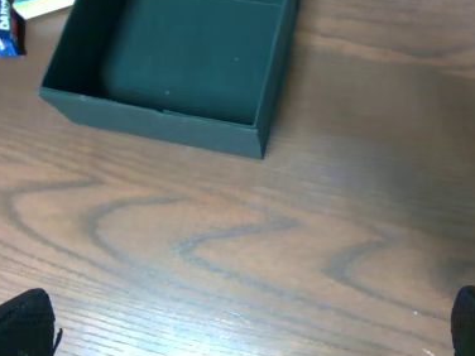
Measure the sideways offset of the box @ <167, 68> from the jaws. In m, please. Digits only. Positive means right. -0.087
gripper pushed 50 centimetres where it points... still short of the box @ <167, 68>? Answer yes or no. No
